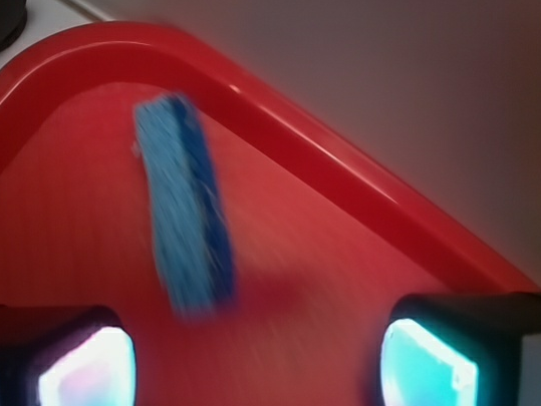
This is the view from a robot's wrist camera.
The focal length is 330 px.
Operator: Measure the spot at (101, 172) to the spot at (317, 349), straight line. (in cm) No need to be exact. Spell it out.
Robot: twelve centimetres
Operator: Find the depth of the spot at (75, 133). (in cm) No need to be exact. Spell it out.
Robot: fourteen centimetres
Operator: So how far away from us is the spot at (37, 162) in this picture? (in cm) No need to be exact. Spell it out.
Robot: thirteen centimetres
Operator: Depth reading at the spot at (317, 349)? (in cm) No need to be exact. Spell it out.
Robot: fifteen centimetres
